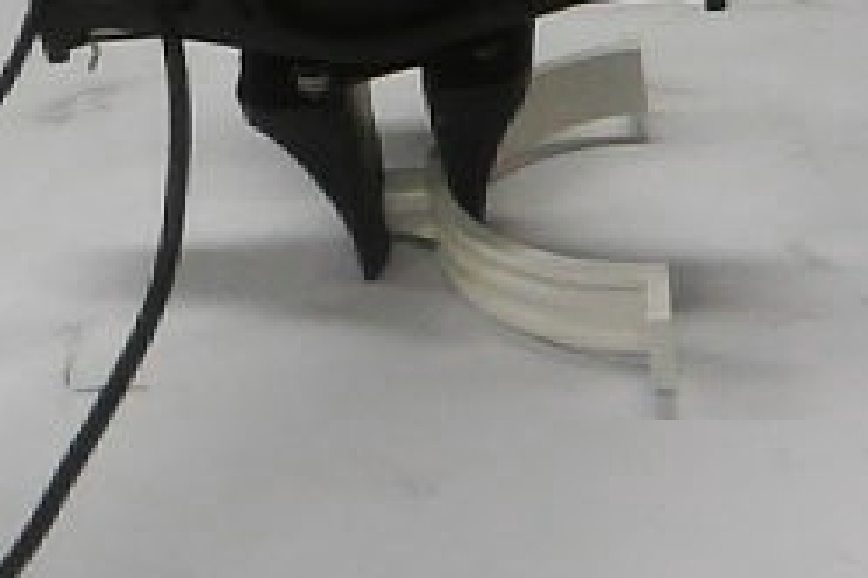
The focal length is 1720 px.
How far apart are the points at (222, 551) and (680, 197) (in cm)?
18.3
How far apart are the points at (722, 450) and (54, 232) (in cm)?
19.3
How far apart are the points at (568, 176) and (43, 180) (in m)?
0.15
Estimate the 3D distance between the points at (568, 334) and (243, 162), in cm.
13.9
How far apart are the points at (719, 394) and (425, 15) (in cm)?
11.1
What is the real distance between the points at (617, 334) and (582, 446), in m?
0.03
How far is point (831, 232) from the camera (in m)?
0.46
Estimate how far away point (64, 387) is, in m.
0.41
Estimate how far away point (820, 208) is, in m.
0.47
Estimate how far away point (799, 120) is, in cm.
52.4
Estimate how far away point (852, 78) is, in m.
0.55
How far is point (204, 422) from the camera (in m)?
0.39
